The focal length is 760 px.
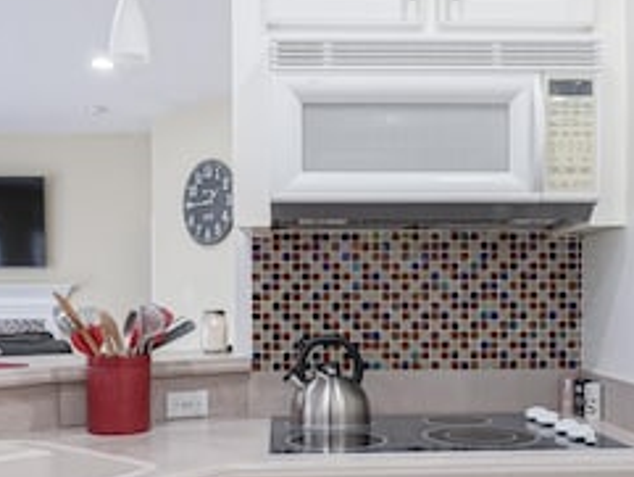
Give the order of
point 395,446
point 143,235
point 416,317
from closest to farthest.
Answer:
point 395,446 < point 416,317 < point 143,235

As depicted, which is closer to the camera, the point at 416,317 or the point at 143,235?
the point at 416,317

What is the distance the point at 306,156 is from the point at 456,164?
1.16 ft

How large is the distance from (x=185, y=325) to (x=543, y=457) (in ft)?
3.04

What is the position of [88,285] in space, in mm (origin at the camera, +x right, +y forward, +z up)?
(-2049, 6855, -448)

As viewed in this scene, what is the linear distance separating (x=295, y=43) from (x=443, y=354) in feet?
3.04

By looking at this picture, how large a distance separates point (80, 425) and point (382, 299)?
874 millimetres

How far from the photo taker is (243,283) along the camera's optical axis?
2.16 meters

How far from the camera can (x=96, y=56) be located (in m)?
4.75

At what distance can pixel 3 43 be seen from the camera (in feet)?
14.7

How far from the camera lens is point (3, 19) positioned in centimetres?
412

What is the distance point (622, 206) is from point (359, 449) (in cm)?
86

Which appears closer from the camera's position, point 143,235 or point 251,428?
point 251,428

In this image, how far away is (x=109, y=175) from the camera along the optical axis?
22.7 ft

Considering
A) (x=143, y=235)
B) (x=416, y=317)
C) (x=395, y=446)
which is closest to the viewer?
(x=395, y=446)

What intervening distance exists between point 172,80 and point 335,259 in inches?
138

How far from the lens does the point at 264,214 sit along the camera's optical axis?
1.85m

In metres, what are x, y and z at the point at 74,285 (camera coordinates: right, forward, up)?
(-2.15, 6.82, -0.45)

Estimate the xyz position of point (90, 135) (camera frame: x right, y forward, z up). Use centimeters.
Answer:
(-201, 692, 88)

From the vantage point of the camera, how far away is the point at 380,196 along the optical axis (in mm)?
1808

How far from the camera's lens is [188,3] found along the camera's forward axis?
391 centimetres

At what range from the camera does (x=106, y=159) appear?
6.92 meters

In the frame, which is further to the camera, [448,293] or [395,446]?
[448,293]
